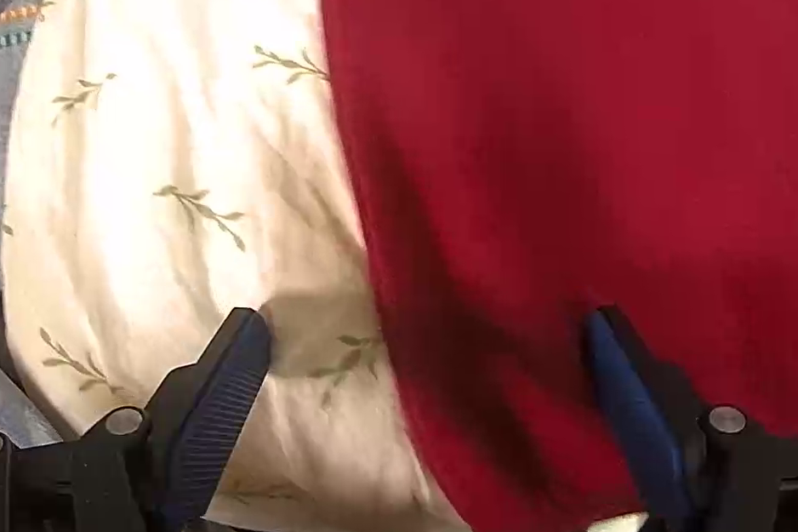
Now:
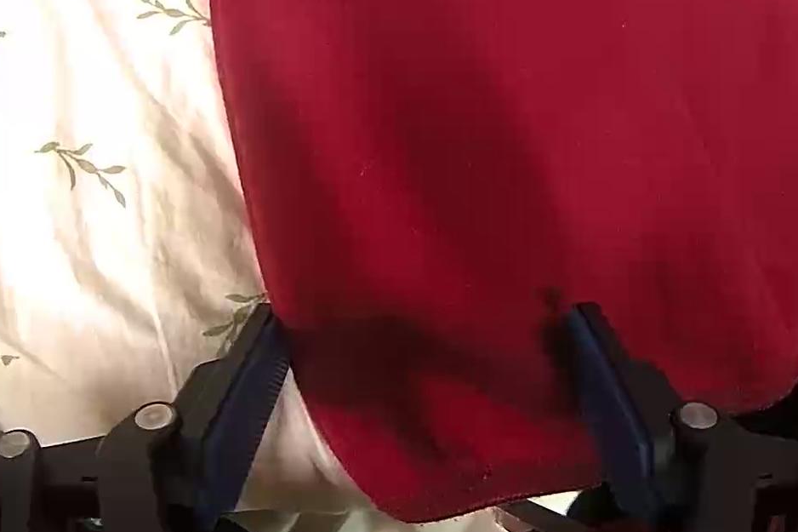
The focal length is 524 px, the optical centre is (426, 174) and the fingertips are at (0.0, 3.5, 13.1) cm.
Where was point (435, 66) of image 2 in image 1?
[537, 121]
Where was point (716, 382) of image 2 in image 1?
[786, 414]
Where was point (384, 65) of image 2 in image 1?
[490, 115]
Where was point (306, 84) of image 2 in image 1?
[420, 138]
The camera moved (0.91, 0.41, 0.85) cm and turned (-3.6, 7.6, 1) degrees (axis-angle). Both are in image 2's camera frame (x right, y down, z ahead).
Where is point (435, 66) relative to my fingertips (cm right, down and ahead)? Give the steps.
In image 1: (537, 121)
Lens distortion: too large to triangulate
Depth by eye ~ 12.9 cm
Right of the camera = (x - centre x) * depth / focal length = (435 - 426) * 12.9 / 524 = 0.2 cm
Down from the camera = (y - centre y) * depth / focal length = (66 - 174) * 12.9 / 524 = -2.7 cm
Offset = (right, down, depth) - fingertips = (0.2, -2.7, 12.9) - (0.0, 3.5, 13.1) = (0.2, -6.2, -0.2) cm
Between the fingers? no
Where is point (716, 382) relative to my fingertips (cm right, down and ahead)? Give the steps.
In image 1: (786, 414)
Lens distortion: too large to triangulate
Depth by eye ~ 13.6 cm
Right of the camera ~ 9.0 cm
Down from the camera ~ 6.5 cm
Offset = (right, down, depth) - fingertips = (9.0, 6.5, 13.6) - (0.0, 3.5, 13.1) = (9.0, 3.0, 0.5) cm
Between the fingers? no
